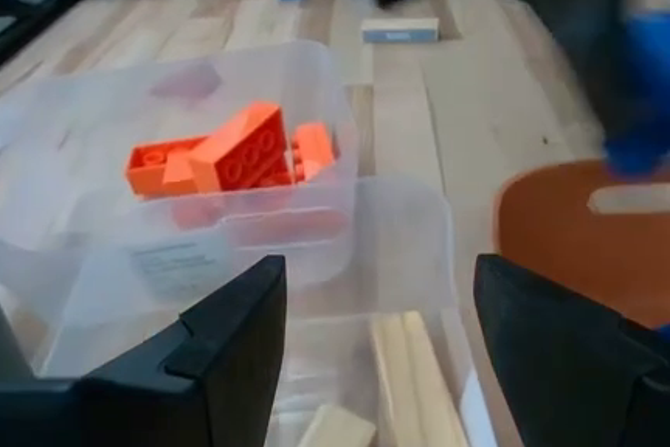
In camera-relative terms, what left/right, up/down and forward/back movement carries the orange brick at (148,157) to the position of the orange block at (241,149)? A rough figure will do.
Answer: Right 0.07 metres / up 0.00 metres / back 0.05 metres.
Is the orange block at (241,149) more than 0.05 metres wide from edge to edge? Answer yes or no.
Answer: No.
